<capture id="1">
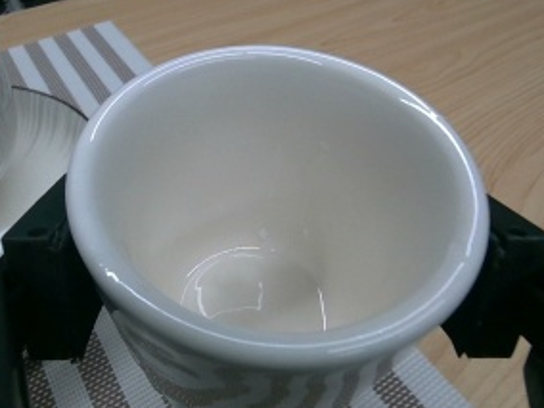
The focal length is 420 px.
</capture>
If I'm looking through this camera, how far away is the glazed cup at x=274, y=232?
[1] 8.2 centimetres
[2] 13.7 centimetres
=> 2
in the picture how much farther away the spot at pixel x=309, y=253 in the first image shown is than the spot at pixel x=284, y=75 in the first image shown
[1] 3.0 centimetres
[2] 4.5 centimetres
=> 1
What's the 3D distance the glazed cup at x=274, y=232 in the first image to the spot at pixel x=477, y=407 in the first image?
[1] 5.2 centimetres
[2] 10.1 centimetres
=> 2
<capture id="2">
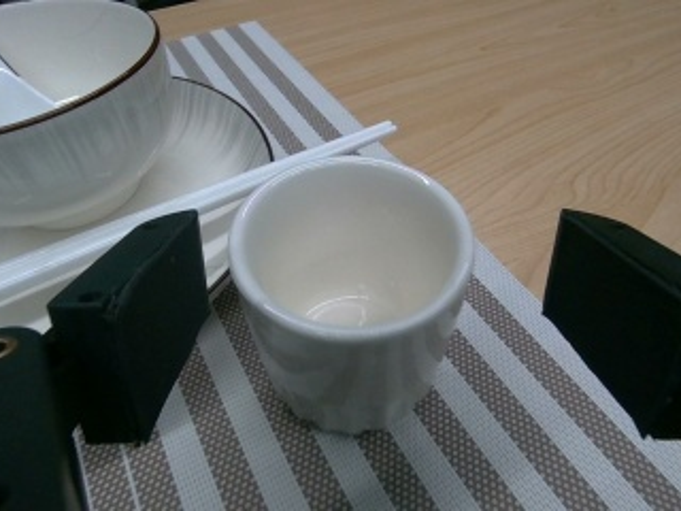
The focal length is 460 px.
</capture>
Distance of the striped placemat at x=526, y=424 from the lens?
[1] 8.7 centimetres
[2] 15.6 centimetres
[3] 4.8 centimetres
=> 2
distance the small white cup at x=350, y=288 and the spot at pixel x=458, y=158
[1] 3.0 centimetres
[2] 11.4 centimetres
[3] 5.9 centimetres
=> 2
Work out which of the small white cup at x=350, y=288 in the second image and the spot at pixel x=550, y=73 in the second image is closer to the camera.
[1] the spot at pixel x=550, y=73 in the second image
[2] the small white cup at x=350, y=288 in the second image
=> 2
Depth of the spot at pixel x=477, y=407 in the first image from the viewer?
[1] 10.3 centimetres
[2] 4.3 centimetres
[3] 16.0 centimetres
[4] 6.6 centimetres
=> 3
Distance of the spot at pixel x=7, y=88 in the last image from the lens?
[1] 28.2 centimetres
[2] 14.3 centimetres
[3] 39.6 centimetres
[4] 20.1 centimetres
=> 4
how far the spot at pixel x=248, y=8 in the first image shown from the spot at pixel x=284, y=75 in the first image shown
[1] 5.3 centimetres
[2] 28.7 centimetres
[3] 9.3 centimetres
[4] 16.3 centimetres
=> 2
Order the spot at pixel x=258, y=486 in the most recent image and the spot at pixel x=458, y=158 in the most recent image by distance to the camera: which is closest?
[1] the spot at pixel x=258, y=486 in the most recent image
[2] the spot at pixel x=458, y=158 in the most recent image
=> 1
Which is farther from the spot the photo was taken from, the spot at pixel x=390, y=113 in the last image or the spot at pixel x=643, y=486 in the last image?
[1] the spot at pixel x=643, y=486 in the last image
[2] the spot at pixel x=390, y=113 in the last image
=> 2
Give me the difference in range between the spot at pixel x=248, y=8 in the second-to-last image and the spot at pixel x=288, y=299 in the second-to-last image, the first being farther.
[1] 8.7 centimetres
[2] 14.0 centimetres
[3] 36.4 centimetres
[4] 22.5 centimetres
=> 4
